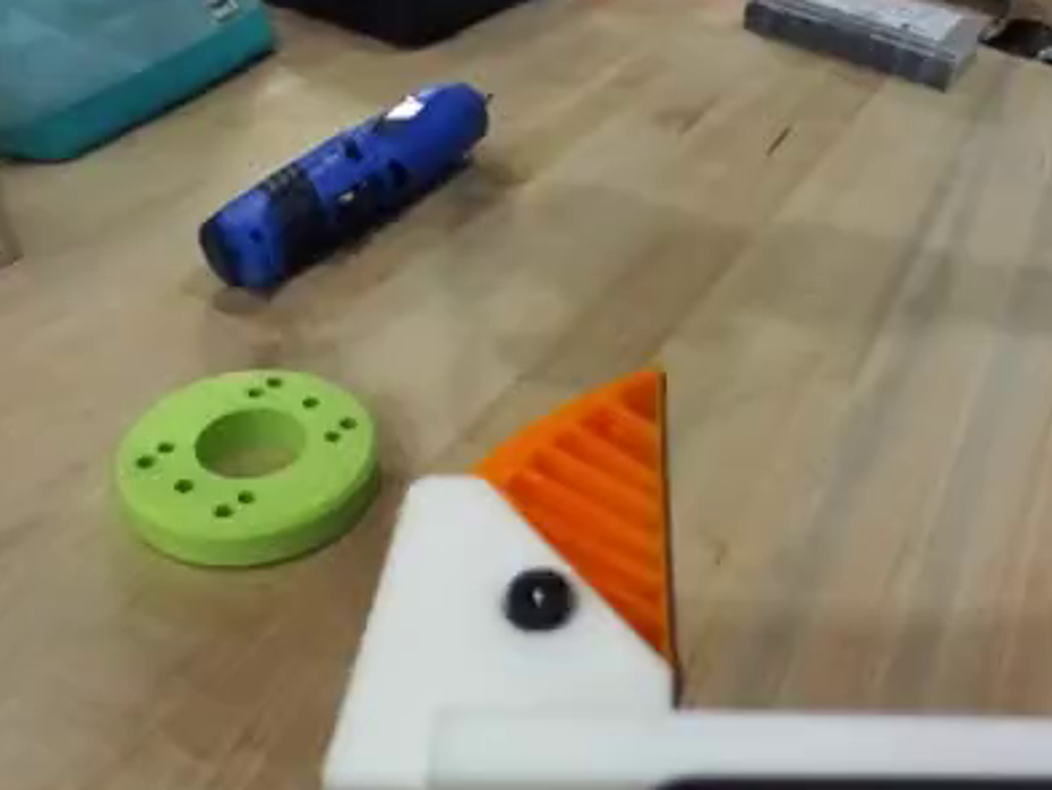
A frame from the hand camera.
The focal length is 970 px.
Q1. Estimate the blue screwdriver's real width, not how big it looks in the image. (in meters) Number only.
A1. 0.047

